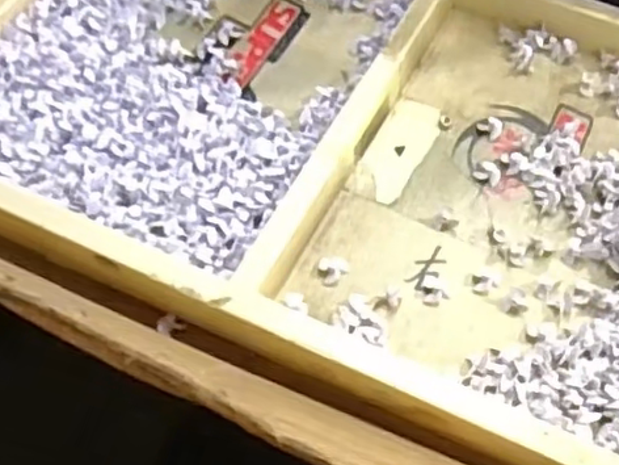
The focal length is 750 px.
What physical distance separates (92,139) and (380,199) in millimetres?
113

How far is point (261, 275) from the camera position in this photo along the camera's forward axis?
26.0 centimetres

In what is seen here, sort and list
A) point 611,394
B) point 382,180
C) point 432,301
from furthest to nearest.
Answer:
point 382,180
point 432,301
point 611,394

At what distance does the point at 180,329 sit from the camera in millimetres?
279

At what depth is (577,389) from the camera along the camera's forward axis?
241 millimetres

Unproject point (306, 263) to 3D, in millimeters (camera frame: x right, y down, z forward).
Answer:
(0, 11, 280)

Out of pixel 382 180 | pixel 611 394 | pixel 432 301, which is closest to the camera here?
pixel 611 394

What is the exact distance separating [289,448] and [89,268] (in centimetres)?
10.0

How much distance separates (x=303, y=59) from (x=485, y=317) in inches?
5.58

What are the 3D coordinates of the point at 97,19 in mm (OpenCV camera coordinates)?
(-87, -90, 333)

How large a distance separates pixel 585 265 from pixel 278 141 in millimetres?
129

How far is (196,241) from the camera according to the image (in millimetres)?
282

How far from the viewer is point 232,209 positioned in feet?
0.94

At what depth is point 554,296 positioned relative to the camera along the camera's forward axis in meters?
0.26

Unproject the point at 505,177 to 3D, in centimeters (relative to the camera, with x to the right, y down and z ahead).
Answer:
(7.9, -2.2, 29.0)

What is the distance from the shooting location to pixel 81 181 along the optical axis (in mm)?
293

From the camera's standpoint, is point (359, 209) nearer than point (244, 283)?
No

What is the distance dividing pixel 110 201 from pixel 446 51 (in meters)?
0.15

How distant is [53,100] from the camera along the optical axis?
31.2 centimetres

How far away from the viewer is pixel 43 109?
31.0 cm

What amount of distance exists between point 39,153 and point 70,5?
0.07m

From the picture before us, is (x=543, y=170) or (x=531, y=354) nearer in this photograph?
(x=531, y=354)

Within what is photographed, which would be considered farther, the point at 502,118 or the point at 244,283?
the point at 502,118
